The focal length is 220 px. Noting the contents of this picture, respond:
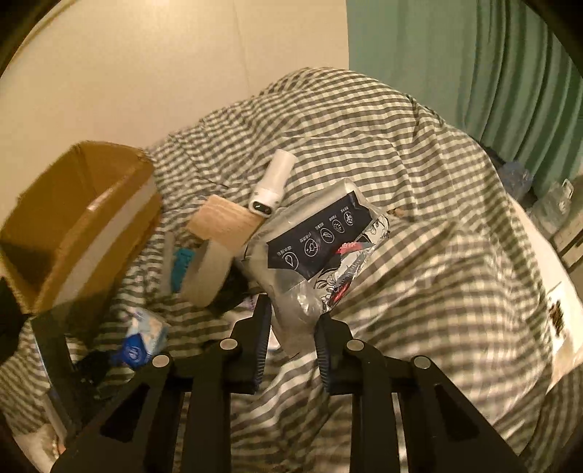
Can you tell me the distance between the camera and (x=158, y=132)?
42.4 cm

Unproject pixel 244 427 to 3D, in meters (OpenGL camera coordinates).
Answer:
(-0.047, -0.195, -0.173)

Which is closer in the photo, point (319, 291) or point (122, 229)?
point (319, 291)

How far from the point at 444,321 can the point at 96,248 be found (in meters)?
0.386

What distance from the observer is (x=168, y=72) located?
0.329m

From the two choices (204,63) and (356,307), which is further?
(204,63)

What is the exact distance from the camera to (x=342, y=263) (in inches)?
4.51

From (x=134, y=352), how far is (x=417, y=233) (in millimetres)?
305

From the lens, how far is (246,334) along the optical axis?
86 millimetres

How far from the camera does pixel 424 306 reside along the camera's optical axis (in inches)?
7.40

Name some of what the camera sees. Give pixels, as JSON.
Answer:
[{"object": "clear plastic pouch", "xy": [313, 247]}]

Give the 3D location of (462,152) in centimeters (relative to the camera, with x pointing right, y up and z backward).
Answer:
(30.2, 15.6, -28.2)

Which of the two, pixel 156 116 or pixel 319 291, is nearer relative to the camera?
pixel 319 291

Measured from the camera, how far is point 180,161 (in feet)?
1.367

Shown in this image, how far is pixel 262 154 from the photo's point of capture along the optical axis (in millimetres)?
357

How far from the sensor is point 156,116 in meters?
0.393

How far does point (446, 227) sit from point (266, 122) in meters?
0.342

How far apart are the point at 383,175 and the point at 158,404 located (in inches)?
14.03
